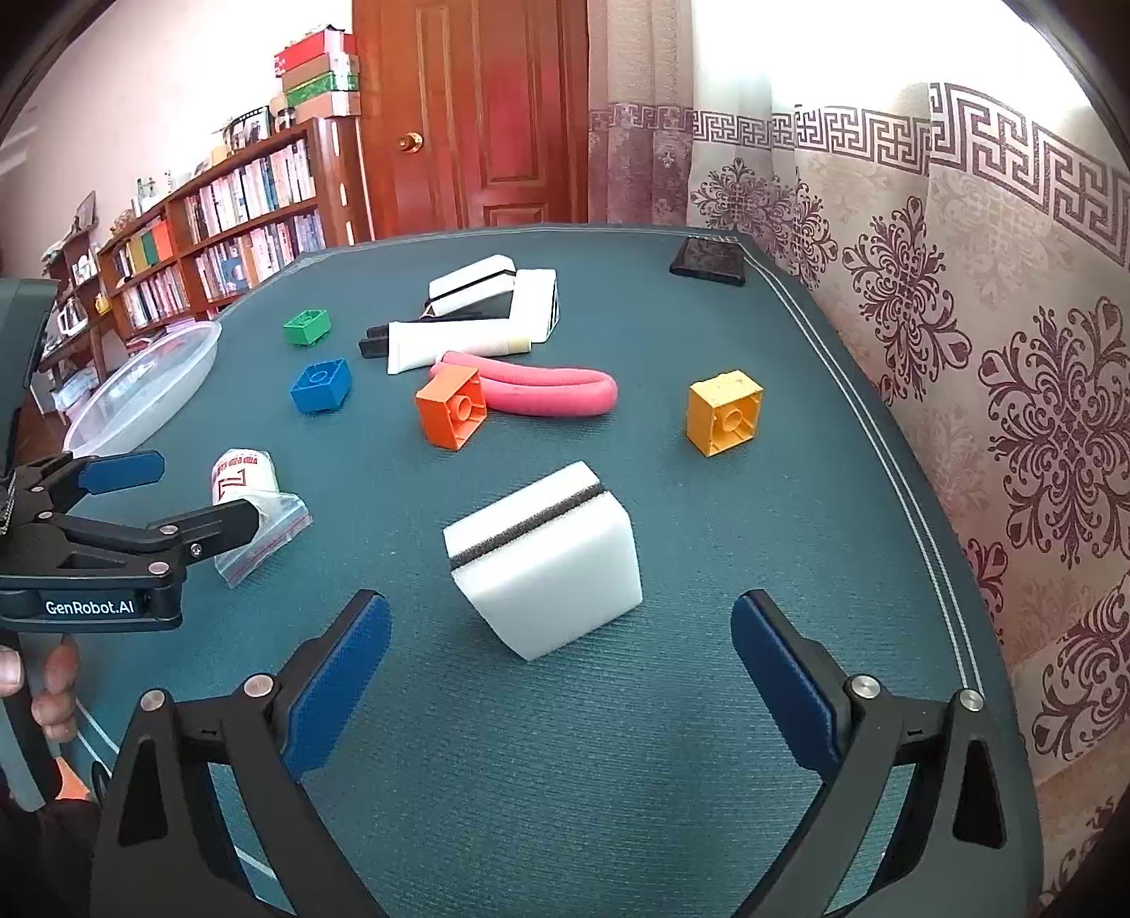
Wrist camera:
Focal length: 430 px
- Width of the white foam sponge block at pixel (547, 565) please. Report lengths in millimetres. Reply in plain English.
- The estimated width of the white foam sponge block at pixel (547, 565) is 47 millimeters.
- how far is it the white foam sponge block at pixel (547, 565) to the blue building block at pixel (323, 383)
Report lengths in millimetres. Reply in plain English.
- A straight line from the white foam sponge block at pixel (547, 565) to the blue building block at pixel (323, 383) would be 205 millimeters long.
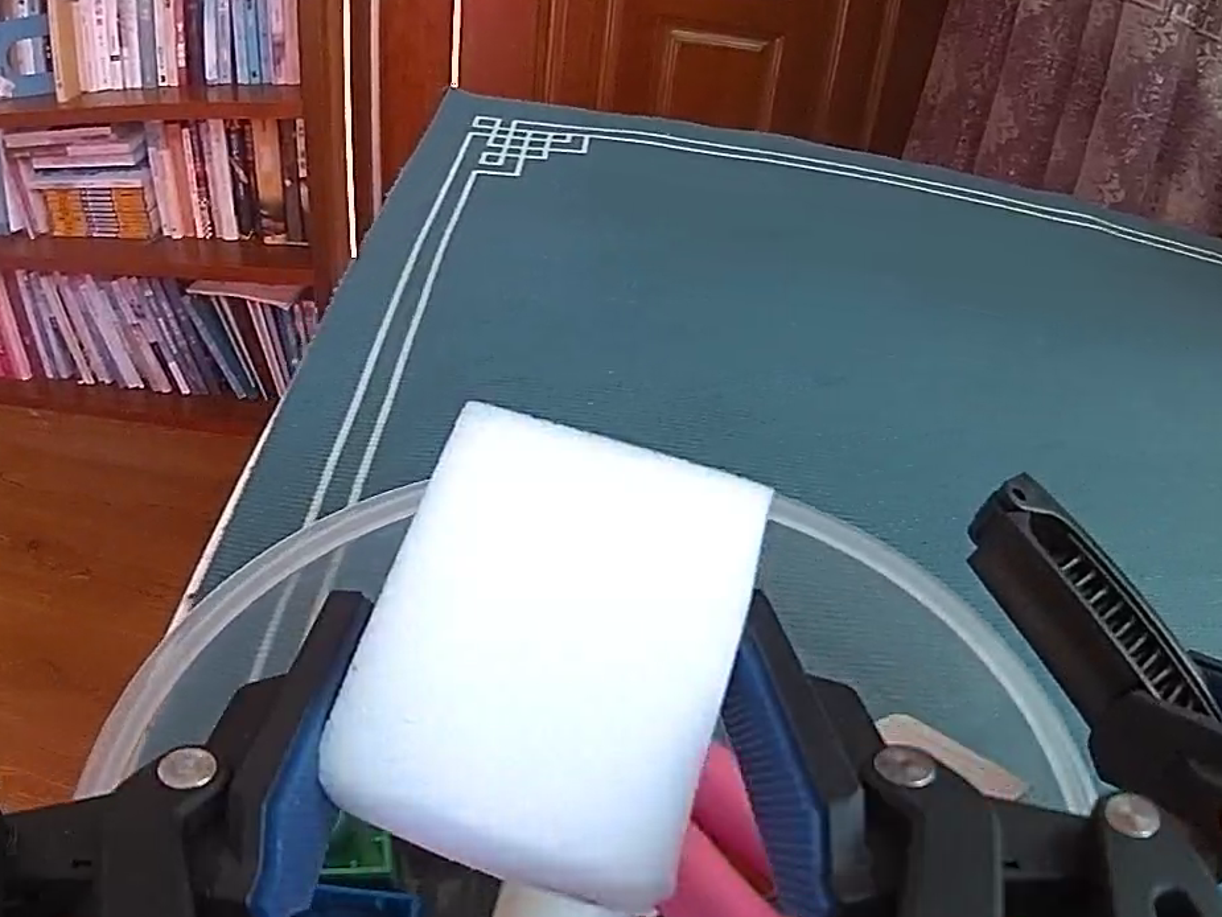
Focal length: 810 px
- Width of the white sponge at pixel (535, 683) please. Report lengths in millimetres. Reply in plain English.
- The estimated width of the white sponge at pixel (535, 683) is 44 millimeters.
